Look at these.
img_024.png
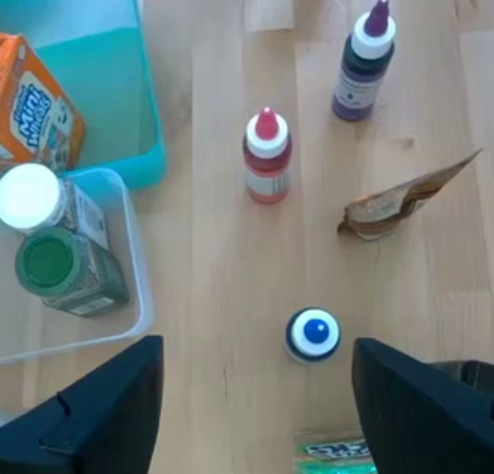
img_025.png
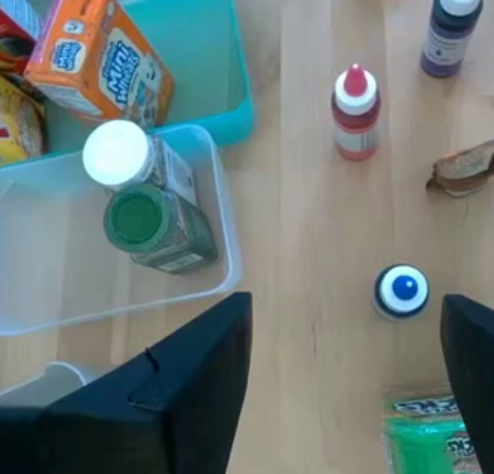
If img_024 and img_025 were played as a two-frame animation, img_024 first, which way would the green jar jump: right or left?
Right.
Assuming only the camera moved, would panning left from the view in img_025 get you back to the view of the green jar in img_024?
No.
